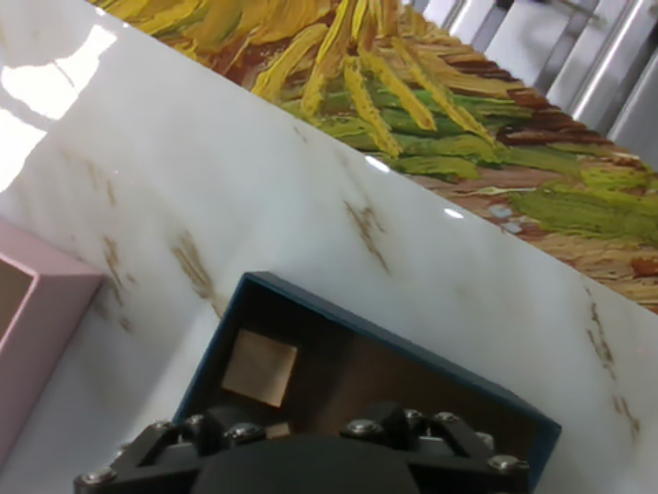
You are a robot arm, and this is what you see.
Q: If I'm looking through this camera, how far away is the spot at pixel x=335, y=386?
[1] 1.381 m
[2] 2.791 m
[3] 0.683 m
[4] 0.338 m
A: [4]
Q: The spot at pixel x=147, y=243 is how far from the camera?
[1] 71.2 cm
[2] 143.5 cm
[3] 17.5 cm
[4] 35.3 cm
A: [4]
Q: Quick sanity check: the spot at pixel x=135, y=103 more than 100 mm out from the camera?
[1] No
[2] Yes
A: [2]
